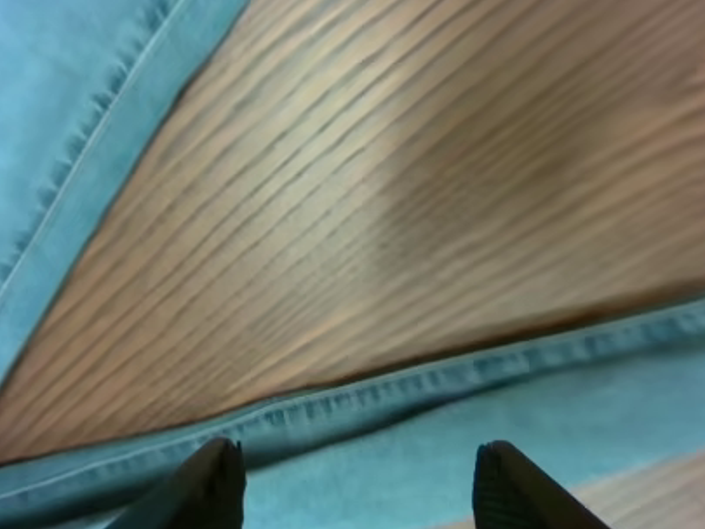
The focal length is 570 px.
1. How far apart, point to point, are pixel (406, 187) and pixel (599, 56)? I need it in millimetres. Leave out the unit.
101
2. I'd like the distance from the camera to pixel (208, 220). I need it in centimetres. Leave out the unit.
28.0
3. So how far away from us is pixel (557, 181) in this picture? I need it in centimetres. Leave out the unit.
26.1
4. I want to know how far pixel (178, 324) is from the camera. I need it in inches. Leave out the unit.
11.8
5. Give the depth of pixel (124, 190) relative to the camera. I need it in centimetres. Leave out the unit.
27.9
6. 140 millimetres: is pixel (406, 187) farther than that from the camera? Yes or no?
yes
